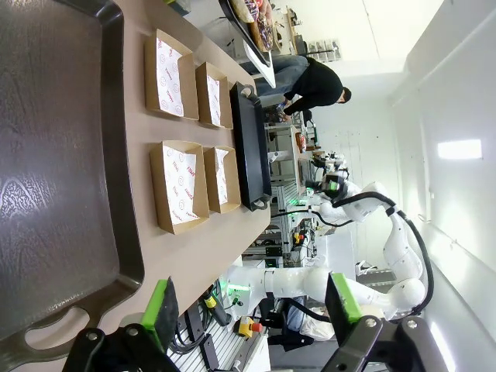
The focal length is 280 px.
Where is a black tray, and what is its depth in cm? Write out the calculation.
Location: (257, 181)
Edges: (244, 85), (257, 208)
Apparent size = √((257 − 244)² + (208 − 85)²) = 124 px
Physical size ≈ 41.5 cm
Depth = focal length × physical size ÷ apparent size = 280 × 41.5 ÷ 124 = 93.7 cm
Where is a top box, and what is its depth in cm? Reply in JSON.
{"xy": [169, 61], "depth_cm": 47.2}
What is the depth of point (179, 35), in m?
0.516
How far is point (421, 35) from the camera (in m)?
3.099
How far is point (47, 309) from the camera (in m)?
0.210
